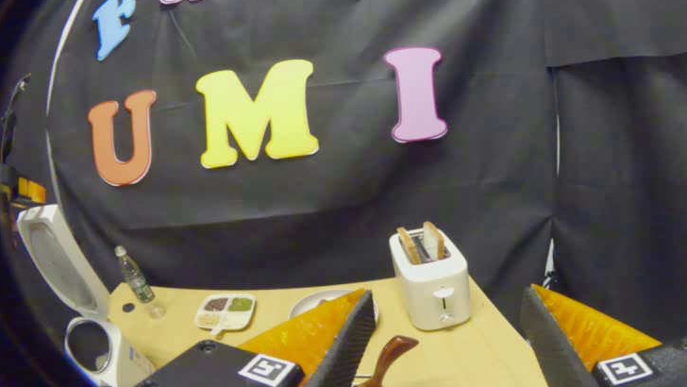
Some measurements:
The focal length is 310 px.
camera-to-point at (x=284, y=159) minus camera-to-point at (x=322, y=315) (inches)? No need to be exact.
28 inches.
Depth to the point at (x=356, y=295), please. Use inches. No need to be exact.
6 inches.
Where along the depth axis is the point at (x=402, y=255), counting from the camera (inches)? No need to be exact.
22 inches.
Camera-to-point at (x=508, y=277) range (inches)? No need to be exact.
37 inches.
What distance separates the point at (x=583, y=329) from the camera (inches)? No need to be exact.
3 inches.
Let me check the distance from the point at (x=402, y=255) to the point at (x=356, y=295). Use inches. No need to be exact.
17 inches.
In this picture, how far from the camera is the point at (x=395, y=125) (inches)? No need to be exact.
32 inches.
